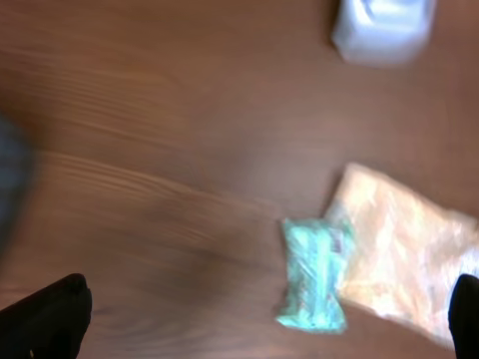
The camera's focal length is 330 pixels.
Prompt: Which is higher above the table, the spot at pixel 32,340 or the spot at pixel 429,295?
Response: the spot at pixel 32,340

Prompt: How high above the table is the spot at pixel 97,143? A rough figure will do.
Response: 0 inches

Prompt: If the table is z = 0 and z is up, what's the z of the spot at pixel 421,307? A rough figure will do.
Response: 1 inch

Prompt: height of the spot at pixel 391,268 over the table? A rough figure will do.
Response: 1 inch

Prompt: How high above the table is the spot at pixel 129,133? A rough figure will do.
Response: 0 inches

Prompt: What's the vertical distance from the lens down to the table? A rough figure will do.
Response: 15 inches

